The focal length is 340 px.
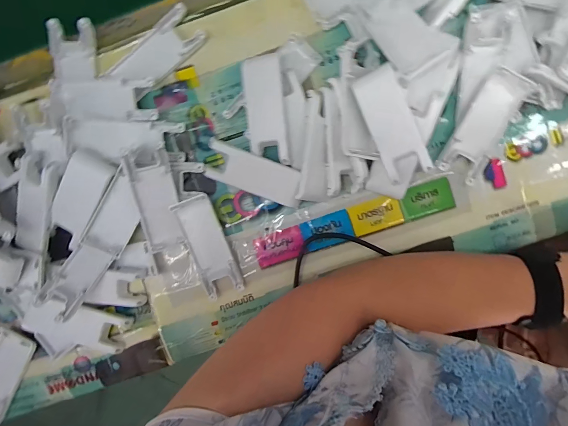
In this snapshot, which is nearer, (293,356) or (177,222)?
(293,356)

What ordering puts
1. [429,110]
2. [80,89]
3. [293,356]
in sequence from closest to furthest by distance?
1. [293,356]
2. [429,110]
3. [80,89]

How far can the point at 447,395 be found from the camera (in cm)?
21.3

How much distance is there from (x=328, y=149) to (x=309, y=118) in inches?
1.34

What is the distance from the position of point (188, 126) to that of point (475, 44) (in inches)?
11.22

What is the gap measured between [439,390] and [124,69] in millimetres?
386

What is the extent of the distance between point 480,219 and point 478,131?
88mm

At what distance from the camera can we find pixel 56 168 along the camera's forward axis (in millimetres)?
317

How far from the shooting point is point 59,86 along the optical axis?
1.070ft

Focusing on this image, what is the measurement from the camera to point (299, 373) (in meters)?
0.244

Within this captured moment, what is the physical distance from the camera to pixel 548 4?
0.312 m

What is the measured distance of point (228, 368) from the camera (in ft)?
0.816

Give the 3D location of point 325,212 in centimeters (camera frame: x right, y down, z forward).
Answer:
(4.3, -0.1, 35.7)

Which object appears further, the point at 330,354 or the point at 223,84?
the point at 223,84

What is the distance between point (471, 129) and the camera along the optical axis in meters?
0.321

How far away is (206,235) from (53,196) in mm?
150

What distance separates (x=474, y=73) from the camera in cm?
31.9

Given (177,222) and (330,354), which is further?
(177,222)

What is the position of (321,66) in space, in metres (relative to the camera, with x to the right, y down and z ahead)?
(0.037, -0.147, 0.338)

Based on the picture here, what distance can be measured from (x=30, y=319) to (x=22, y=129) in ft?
0.622

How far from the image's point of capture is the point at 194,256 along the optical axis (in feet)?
1.132

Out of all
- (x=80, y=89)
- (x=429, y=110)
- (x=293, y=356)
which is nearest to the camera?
(x=293, y=356)

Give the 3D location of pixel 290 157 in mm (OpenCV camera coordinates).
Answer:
(6, -54, 332)
